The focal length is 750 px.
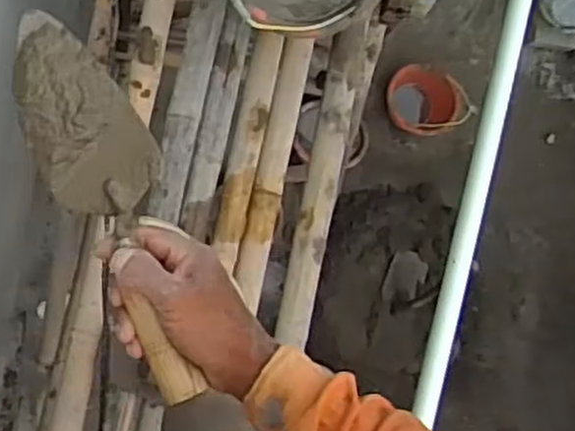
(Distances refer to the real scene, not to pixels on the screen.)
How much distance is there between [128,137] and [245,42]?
86.5 cm

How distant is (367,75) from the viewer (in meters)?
1.66

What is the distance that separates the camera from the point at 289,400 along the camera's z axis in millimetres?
519

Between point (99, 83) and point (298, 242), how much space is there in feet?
2.92

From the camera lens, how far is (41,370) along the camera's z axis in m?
2.00

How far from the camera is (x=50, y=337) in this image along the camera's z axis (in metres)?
2.00

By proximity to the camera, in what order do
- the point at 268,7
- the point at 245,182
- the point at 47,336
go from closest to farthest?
the point at 268,7
the point at 245,182
the point at 47,336

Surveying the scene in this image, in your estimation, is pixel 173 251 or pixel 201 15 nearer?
pixel 173 251

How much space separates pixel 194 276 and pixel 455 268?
0.68 meters

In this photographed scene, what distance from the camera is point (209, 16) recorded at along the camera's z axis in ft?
4.47

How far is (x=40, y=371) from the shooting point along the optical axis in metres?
2.00

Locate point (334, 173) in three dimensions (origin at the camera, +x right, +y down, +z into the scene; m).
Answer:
(0.087, -0.080, 1.434)

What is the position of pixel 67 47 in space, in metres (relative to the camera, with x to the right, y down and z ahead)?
(-0.170, -0.130, 0.571)

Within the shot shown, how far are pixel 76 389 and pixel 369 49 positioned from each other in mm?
922

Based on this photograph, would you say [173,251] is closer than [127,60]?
Yes

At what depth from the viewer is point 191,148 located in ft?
4.52

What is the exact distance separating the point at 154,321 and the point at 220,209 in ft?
2.98

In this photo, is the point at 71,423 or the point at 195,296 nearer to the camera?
the point at 195,296

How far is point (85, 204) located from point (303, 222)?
866 millimetres

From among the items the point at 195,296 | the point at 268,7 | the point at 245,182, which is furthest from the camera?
the point at 245,182

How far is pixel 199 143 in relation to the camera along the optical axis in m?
1.40

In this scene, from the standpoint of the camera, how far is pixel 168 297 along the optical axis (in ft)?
1.70

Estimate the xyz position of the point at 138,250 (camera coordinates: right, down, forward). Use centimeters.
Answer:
(-10.9, 2.5, 54.4)
